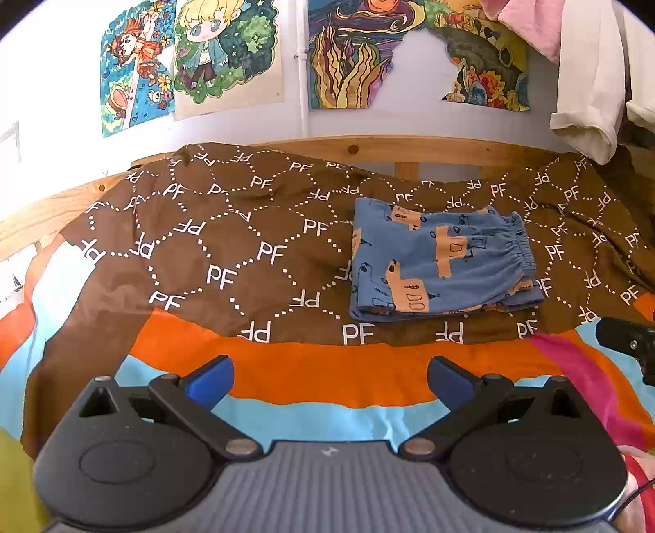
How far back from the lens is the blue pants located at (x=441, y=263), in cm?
32.4 cm

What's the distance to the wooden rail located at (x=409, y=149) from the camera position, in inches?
21.1 in

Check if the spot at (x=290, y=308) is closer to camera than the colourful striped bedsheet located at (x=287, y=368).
no

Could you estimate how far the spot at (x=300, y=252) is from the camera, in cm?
35.6 cm

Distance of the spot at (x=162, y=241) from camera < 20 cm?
no

